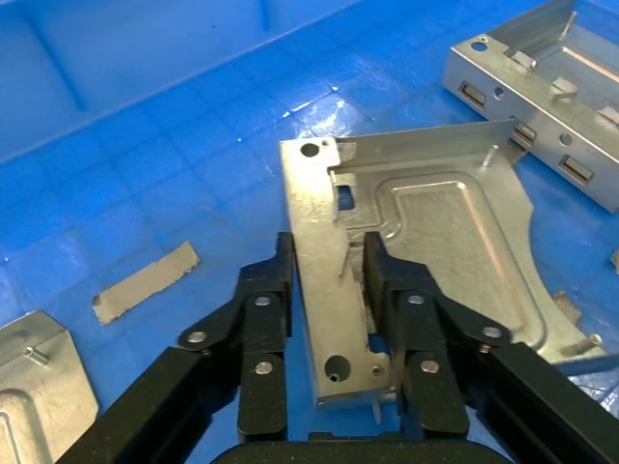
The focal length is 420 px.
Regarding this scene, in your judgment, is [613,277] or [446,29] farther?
[446,29]

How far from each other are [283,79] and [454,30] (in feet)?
0.508

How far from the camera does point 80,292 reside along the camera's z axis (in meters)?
0.228

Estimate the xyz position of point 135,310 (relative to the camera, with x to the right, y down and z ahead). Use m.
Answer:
(-0.093, 0.042, 0.221)

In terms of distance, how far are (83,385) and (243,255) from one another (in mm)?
102

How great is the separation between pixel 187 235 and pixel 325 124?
0.125 meters

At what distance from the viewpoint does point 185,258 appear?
238 mm

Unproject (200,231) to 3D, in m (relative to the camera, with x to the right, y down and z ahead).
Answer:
(-0.065, 0.000, 0.248)

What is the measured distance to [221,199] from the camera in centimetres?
26.2

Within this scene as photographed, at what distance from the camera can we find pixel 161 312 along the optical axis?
0.220 metres

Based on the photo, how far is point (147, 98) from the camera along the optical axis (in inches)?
12.64

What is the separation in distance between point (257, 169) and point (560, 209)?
189 millimetres

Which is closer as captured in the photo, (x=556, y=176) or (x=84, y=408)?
(x=84, y=408)

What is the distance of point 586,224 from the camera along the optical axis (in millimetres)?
251

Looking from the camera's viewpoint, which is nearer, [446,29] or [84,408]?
[84,408]

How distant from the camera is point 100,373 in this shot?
204 millimetres

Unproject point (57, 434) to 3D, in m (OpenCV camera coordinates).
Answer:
(-0.115, 0.093, 0.187)

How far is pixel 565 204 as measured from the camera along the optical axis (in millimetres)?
259

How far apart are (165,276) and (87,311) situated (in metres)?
0.044

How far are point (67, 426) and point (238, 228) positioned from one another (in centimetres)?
13.0

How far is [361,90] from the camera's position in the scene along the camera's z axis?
0.317 m
